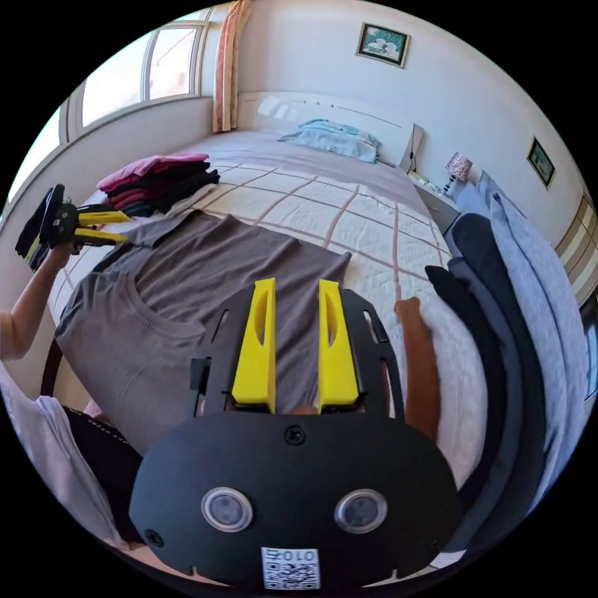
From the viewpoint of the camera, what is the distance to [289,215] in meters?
0.41

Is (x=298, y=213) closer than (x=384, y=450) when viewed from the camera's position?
No

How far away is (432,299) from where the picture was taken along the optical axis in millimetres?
180

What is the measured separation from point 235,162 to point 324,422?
0.98 m

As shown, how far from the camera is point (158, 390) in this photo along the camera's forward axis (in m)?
0.18

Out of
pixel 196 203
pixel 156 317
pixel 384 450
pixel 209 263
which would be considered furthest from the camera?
pixel 196 203

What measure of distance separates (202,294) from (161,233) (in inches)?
8.61

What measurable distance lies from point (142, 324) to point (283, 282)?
25.4 cm

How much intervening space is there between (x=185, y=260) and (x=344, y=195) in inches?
20.96

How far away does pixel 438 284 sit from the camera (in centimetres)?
17.7

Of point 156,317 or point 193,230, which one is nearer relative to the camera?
point 156,317

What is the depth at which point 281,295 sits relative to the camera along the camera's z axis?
0.28 m

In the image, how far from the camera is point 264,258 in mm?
321

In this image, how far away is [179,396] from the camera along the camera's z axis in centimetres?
17.9

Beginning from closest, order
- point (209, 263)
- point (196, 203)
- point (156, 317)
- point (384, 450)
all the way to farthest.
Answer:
point (384, 450) → point (156, 317) → point (209, 263) → point (196, 203)

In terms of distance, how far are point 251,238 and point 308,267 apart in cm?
14.0

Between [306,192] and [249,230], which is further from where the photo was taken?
[306,192]

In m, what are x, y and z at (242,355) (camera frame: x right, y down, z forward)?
(-0.025, 0.022, 0.072)

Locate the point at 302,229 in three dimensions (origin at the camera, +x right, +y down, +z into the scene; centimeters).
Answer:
(0.8, -17.7, 38.9)

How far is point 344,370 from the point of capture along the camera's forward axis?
0.07m

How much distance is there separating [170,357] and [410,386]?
31.3cm

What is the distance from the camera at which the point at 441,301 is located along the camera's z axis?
16.6cm

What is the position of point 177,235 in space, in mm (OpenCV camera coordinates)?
(-280, -160, 326)
